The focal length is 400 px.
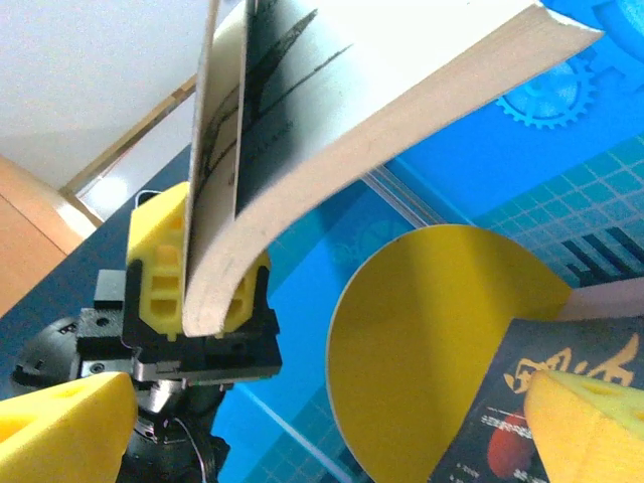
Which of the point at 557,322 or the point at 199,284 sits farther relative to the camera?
the point at 557,322

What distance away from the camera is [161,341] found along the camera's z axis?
0.17 meters

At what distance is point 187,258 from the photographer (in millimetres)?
123

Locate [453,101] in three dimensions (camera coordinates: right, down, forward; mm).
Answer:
(24, -26, 72)

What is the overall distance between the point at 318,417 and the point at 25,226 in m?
1.45

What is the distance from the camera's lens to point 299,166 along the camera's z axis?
0.287 ft

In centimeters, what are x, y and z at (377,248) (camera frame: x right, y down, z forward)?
(11.3, 0.5, 82.2)

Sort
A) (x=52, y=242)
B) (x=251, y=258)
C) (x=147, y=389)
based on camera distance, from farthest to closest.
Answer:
(x=52, y=242)
(x=147, y=389)
(x=251, y=258)

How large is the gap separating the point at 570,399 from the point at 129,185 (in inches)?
99.11

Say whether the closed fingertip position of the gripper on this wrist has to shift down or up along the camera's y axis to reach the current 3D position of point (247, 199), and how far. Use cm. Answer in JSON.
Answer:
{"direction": "up", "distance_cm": 4.6}

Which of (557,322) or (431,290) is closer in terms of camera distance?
(557,322)

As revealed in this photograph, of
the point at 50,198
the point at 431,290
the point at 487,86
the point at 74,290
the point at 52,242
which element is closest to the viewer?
the point at 487,86

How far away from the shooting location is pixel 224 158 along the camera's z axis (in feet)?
0.36

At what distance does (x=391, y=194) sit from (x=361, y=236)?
0.11 meters

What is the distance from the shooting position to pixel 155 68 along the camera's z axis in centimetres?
201.0

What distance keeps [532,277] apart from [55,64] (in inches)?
76.85

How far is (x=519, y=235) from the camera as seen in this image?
69.7 cm

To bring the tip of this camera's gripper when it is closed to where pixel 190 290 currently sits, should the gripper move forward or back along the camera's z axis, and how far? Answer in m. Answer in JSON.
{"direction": "forward", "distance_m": 0.029}

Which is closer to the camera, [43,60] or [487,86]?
[487,86]

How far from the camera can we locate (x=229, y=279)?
0.12m

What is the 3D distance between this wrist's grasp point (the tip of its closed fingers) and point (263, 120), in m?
0.07

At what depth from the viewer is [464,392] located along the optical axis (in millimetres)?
264

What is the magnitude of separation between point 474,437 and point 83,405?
0.23 m

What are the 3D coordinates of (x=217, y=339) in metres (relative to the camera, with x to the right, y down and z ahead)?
(-0.048, 0.043, 0.181)

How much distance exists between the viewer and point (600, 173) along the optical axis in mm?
497

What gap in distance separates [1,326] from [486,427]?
0.82 metres

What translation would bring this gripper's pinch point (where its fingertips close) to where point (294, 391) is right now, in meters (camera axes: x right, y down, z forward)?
(-0.057, 0.244, 0.656)
